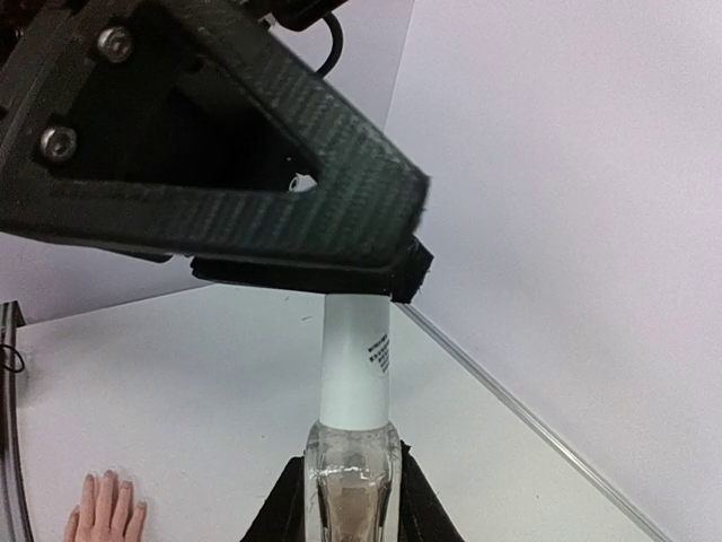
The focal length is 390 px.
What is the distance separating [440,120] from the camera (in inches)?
26.95

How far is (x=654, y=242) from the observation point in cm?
42.0

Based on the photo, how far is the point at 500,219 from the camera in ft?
2.034

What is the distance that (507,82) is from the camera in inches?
22.00

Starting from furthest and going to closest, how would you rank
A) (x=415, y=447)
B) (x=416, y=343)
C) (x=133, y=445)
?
(x=416, y=343), (x=415, y=447), (x=133, y=445)

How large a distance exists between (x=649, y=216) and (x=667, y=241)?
0.043 meters

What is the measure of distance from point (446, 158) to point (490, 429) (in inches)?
18.91

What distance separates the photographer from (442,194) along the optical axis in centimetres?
71.3

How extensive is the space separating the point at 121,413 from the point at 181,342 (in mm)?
163

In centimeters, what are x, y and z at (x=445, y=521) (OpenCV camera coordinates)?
(1.8, 4.8, 6.4)

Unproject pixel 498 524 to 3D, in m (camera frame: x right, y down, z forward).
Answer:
(0.191, 0.331, 0.413)

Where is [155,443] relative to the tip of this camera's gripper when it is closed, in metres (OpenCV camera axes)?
(-0.256, 0.168, 0.328)

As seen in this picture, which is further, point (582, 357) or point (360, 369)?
point (582, 357)

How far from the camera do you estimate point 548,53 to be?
48.7 cm

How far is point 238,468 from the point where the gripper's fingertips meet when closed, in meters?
0.410

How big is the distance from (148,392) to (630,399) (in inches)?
28.01

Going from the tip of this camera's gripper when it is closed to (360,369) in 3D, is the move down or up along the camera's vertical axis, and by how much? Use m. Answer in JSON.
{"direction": "up", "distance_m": 0.031}

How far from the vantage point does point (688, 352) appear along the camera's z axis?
389 millimetres

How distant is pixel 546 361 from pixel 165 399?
1.950 ft

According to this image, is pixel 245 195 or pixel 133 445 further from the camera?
pixel 133 445

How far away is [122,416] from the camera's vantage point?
43.9cm

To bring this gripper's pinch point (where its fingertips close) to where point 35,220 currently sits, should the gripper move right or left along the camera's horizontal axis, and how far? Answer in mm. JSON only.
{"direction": "left", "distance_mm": 56}

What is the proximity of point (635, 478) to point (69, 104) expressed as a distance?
739mm

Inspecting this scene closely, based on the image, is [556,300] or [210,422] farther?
[556,300]

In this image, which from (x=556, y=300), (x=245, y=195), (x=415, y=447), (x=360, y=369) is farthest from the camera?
(x=556, y=300)

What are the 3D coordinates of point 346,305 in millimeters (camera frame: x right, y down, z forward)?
(-1, 7, 78)

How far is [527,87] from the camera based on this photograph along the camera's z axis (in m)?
0.532
